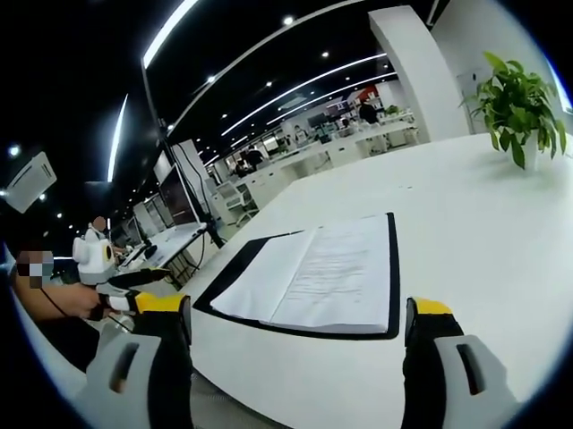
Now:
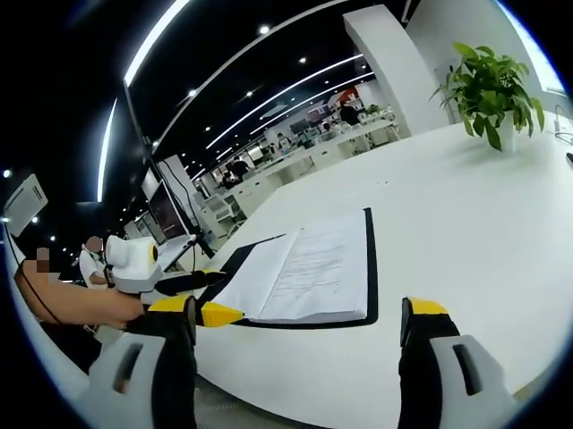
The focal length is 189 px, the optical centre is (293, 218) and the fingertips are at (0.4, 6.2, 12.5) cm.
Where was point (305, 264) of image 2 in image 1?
[324, 267]
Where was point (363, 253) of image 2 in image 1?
[386, 261]
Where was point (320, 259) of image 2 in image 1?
[340, 263]
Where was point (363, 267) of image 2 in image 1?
[386, 276]
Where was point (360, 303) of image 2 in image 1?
[383, 316]
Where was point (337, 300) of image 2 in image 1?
[359, 311]
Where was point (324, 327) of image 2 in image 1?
[341, 338]
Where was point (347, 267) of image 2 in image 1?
[370, 275]
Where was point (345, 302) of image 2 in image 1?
[368, 313]
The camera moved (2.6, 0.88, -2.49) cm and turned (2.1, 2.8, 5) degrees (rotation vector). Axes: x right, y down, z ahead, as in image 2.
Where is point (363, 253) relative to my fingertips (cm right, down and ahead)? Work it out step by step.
Match in image 1: (386, 261)
Lens distortion: too large to triangulate
Depth by eye ≈ 31.9 cm
Right of the camera ≈ 12.5 cm
Down from the camera ≈ 6.2 cm
Offset = (right, down, depth) − fingertips = (12.5, 6.2, 31.9) − (0.4, 6.2, 12.5) = (12.1, 0.0, 19.4) cm
Between the fingers? no
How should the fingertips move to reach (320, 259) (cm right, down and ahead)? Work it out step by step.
Match in image 1: (340, 263)
Lens distortion: too large to triangulate
Depth by eye ≈ 37.0 cm
Right of the camera ≈ 5.2 cm
Down from the camera ≈ 8.2 cm
Offset = (right, down, depth) − fingertips = (5.2, 8.2, 37.0) − (0.4, 6.2, 12.5) = (4.8, 2.0, 24.5) cm
Between the fingers? no
